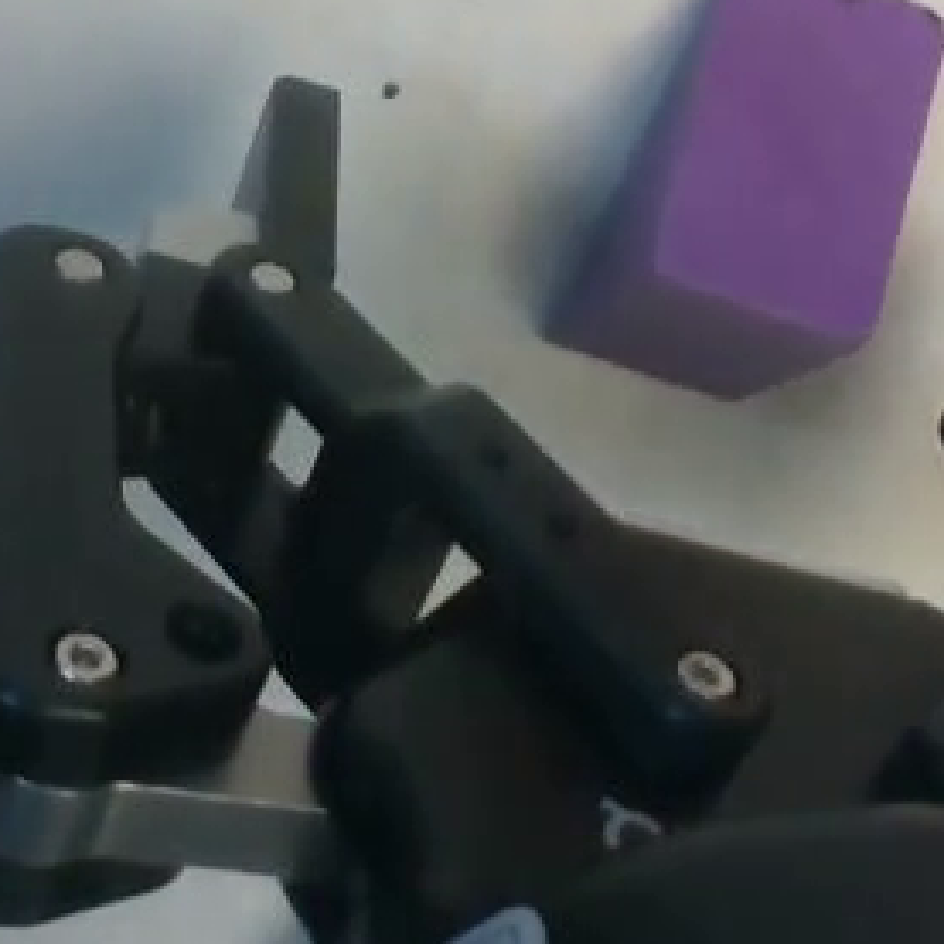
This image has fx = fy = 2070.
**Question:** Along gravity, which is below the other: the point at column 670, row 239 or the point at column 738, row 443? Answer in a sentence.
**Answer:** Of the point at column 670, row 239 and the point at column 738, row 443, the point at column 738, row 443 is lower.

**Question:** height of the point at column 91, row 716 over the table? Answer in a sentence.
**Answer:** The point at column 91, row 716 is 137 mm above the table.

